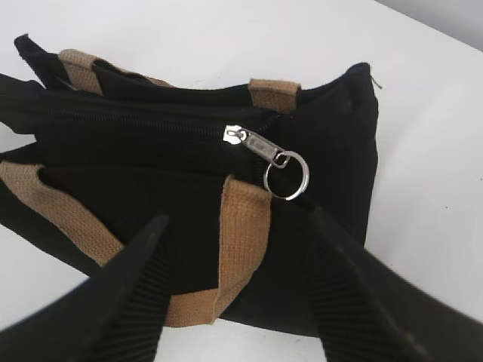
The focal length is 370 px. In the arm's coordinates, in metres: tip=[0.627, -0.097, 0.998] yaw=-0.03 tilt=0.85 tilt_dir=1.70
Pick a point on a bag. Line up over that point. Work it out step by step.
Bag: at (151, 136)
Spot straight below the gripper: (265, 276)
Gap right in the picture ≈ -0.044 m
Gap up in the picture ≈ 0.057 m
Picture right, in the arm's axes = (cos(yaw), sin(yaw)) = (cos(-0.03), sin(-0.03)) = (1.000, -0.030)
Picture up, in the arm's axes = (-sin(yaw), cos(yaw)) = (0.030, 1.000)
Move = gap right × picture right + gap up × picture up = -0.044 × (1.000, -0.030) + 0.057 × (0.030, 1.000) = (-0.042, 0.058) m
Goal = tip + move = (0.627, -0.097) + (-0.042, 0.058) = (0.585, -0.039) m
Distance to move = √((-0.042)² + 0.058²) = 0.072 m
Lined up already (within 0.02 m)? 0.072 ≥ 0.02, so no
